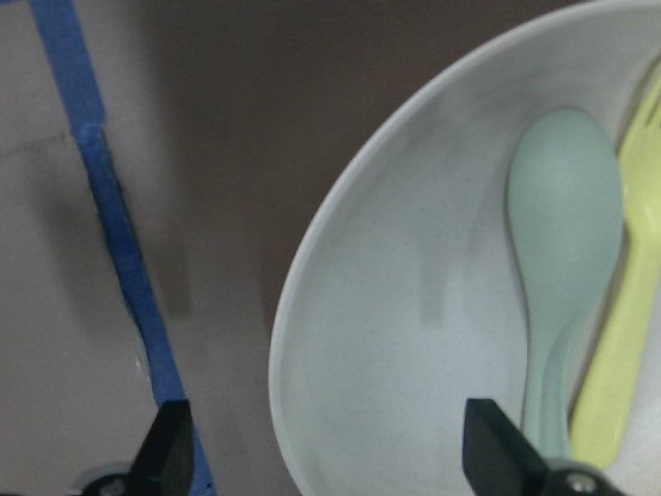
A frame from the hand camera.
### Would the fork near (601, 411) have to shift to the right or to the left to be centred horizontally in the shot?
left

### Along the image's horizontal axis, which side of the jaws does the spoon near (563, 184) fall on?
right

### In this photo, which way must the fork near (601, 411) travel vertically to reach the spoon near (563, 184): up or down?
up

